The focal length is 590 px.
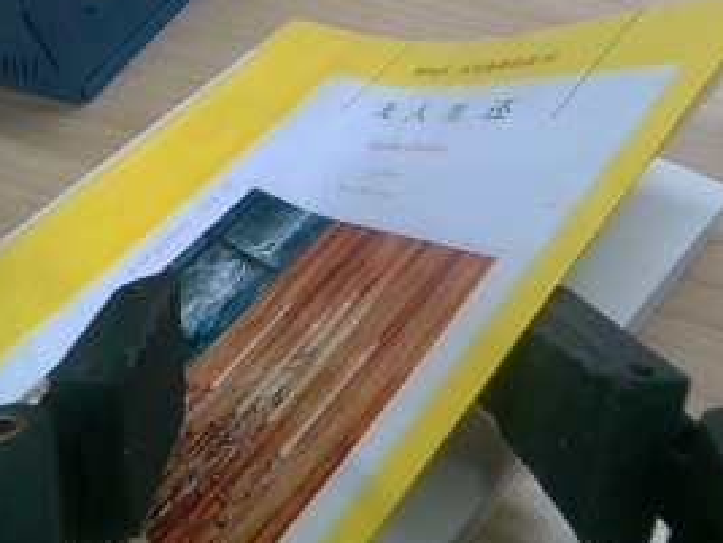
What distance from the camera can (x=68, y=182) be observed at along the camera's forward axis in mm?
196

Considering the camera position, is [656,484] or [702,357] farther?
[702,357]

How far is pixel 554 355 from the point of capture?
7.9cm

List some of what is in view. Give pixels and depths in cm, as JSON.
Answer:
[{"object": "white pages", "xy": [662, 228], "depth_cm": 13.6}]

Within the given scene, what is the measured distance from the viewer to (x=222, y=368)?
11.7 centimetres

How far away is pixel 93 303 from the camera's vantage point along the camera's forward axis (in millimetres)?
141

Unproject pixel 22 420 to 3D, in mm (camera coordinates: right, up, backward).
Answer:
(-39, -17, -63)

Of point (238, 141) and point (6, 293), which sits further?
point (238, 141)

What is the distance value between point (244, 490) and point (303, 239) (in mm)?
61

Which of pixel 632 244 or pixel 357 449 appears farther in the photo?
pixel 632 244

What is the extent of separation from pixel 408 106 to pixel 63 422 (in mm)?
130

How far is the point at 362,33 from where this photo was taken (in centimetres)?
22.3

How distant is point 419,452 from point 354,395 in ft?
0.097

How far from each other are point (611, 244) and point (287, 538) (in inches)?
3.69

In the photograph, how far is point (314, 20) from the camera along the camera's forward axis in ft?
0.763

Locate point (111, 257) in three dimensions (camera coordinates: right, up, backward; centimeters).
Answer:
(-6.7, 0.4, -15.1)

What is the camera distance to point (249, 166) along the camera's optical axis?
0.548 ft

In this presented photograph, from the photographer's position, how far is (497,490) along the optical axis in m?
0.114
